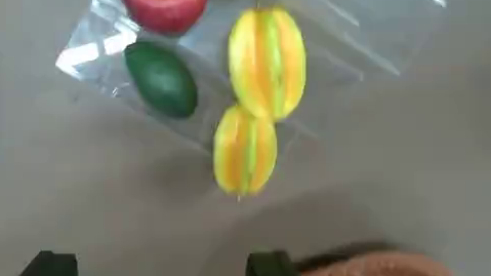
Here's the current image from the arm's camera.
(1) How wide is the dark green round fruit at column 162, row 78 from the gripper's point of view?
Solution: Approximately 5.4 cm.
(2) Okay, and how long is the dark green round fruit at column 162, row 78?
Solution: Approximately 9.5 cm.
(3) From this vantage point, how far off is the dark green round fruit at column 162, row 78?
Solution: Approximately 40.3 cm.
